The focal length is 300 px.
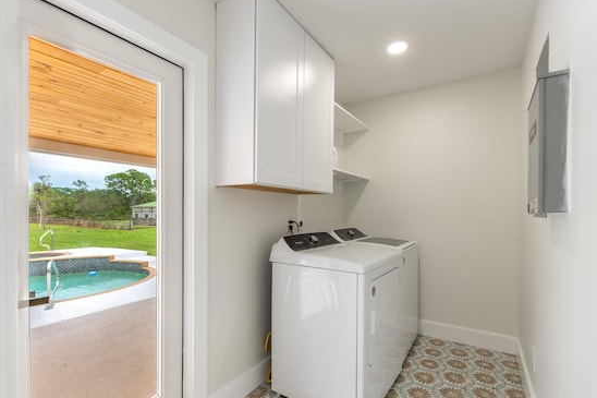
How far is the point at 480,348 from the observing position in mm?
2439

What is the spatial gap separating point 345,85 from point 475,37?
1.11 m

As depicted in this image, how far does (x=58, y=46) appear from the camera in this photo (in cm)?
123

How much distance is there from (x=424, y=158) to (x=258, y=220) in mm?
1715

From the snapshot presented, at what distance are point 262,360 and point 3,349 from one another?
4.70 feet

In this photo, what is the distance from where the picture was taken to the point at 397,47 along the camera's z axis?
2179 millimetres

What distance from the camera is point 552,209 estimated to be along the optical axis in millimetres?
1006

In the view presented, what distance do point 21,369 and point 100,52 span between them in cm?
125

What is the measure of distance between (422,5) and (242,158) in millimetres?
1351

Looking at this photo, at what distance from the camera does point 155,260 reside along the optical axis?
5.05 ft

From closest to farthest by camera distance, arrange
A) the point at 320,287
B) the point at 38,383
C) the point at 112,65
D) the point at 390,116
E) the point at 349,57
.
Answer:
the point at 38,383
the point at 112,65
the point at 320,287
the point at 349,57
the point at 390,116

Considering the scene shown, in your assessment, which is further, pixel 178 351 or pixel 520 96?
pixel 520 96

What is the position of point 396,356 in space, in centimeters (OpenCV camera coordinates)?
(67, 107, 197)

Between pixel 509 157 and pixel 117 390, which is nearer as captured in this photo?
pixel 117 390

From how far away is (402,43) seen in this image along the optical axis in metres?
2.12

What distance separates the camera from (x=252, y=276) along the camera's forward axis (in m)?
2.01

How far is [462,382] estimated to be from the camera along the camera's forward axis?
6.47 feet

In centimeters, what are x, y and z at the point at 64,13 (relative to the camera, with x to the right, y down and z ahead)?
(-89, -71, 123)

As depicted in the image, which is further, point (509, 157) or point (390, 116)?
point (390, 116)

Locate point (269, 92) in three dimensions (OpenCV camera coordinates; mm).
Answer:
(-155, -585, 1693)

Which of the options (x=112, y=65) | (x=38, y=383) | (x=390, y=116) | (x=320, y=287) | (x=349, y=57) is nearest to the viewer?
(x=38, y=383)

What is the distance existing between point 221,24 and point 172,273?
1.40 meters

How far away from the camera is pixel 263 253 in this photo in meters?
2.10
